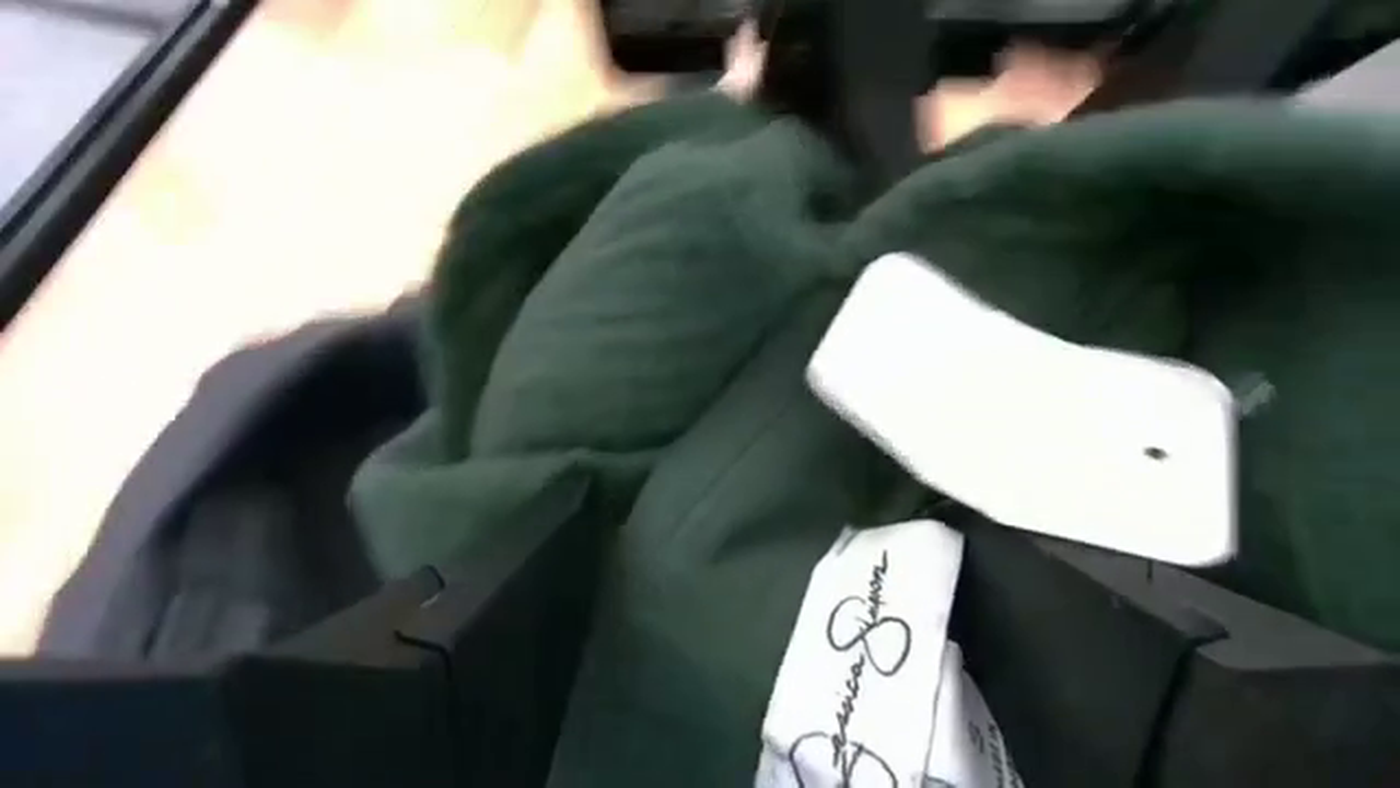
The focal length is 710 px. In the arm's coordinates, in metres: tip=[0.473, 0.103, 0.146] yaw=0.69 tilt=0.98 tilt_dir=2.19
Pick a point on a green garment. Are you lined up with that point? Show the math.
Green garment: at (701, 592)
Where the gripper would land if it went straight down: (766, 513)
Offset right in the picture ~ -0.011 m
Offset up in the picture ~ -0.015 m
Picture right, in the arm's axes = (cos(yaw), sin(yaw)) = (cos(0.69), sin(0.69)) = (0.771, 0.637)
Picture up, in the arm's axes = (-sin(yaw), cos(yaw)) = (-0.637, 0.771)
Move = offset right * picture right + offset up * picture up = -0.011 * (0.771, 0.637) + (-0.015) * (-0.637, 0.771) = (0.001, -0.019) m
New position = tip + move = (0.473, 0.103) + (0.001, -0.019) = (0.474, 0.084) m
Length of the move = sqrt(0.001**2 + (-0.019)**2) = 0.019 m
Lined up (within 0.02 m)? 0.019 < 0.02, so yes
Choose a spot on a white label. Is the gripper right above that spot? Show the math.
White label: at (1027, 430)
Where the gripper would land if it went straight down: (766, 513)
Offset right in the picture ~ 0.028 m
Offset up in the picture ~ 0.001 m
Picture right, in the arm's axes = (cos(yaw), sin(yaw)) = (cos(0.69), sin(0.69)) = (0.771, 0.637)
Picture up, in the arm's axes = (-sin(yaw), cos(yaw)) = (-0.637, 0.771)
Move = offset right * picture right + offset up * picture up = 0.028 * (0.771, 0.637) + 0.001 * (-0.637, 0.771) = (0.021, 0.019) m
New position = tip + move = (0.473, 0.103) + (0.021, 0.019) = (0.494, 0.122) m
Length of the move = sqrt(0.021**2 + 0.019**2) = 0.028 m
Lined up (within 0.02 m)? 0.028 >= 0.02, so no
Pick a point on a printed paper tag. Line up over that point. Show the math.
Printed paper tag: at (865, 657)
Where the gripper would land if it went straight down: (766, 513)
Offset right in the picture ~ 0.009 m
Offset up in the picture ~ -0.024 m
Picture right, in the arm's axes = (cos(yaw), sin(yaw)) = (cos(0.69), sin(0.69)) = (0.771, 0.637)
Picture up, in the arm's axes = (-sin(yaw), cos(yaw)) = (-0.637, 0.771)
Move = offset right * picture right + offset up * picture up = 0.009 * (0.771, 0.637) + (-0.024) * (-0.637, 0.771) = (0.022, -0.013) m
New position = tip + move = (0.473, 0.103) + (0.022, -0.013) = (0.495, 0.090) m
Length of the move = sqrt(0.022**2 + (-0.013)**2) = 0.026 m
Lined up before moving (within 0.02 m)? 0.026 >= 0.02, so no
